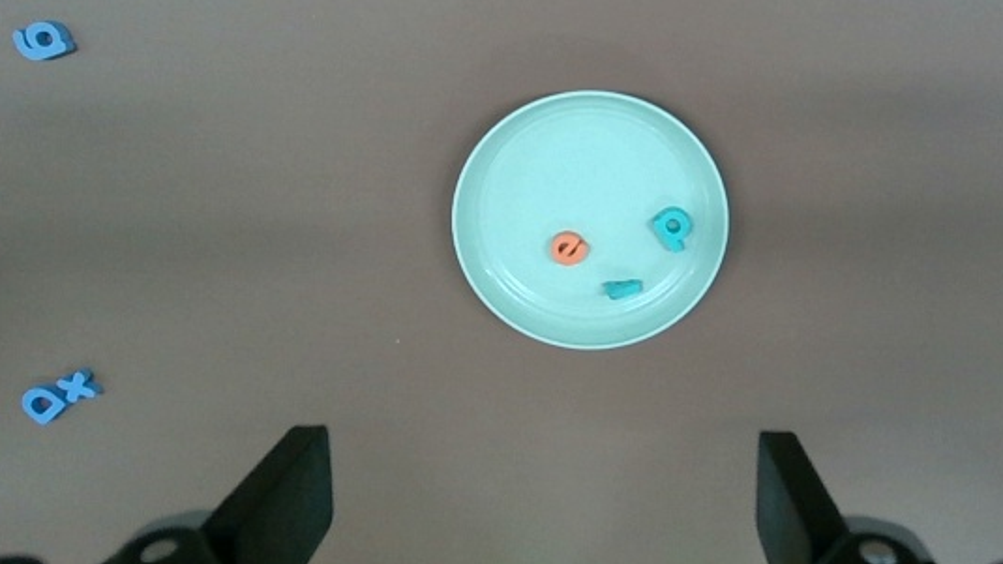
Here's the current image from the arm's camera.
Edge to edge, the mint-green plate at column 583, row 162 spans 19.9 cm.
